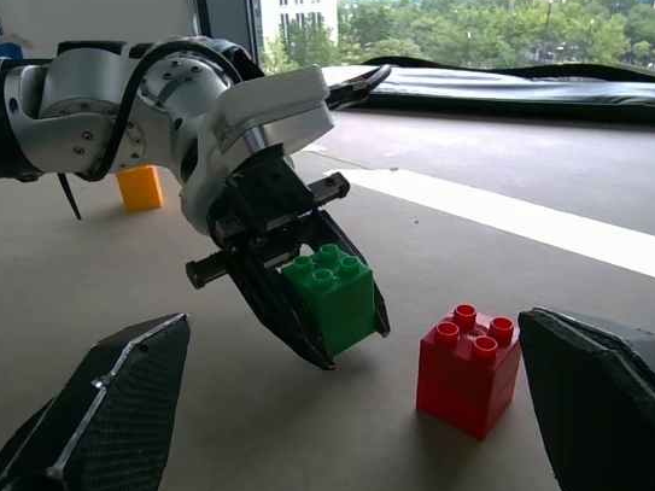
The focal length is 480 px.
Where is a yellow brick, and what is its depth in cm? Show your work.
Location: (138, 183)
Edge pixels: (121, 193), (159, 185)
Apparent size = √((159 - 121)² + (193 - 185)²) = 39 px
Physical size ≈ 3.3 cm
Distance = focal length × physical size / apparent size = 480 × 3.3 / 39 = 40.6 cm
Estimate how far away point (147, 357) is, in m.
0.08
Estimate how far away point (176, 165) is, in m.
0.27
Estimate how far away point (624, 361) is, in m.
0.07
